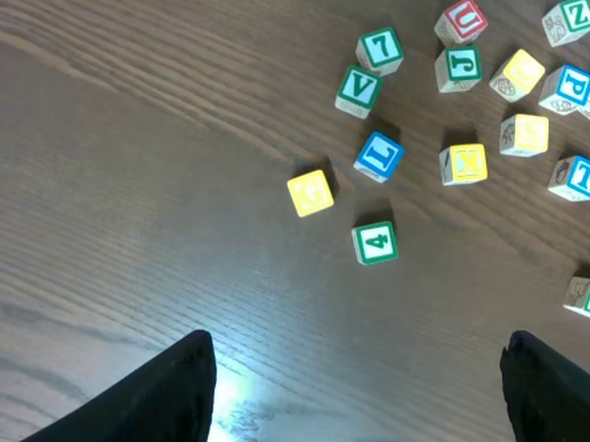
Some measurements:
In this photo, which edge of the yellow block seen at (526,71) faces toward the blue cube seen at (381,155): left or right?
Options: right | left
-> left
A hand reaching in from which edge of the photo is more likely to knock the yellow block seen at (526,71), left or right?
Options: left | right
-> right
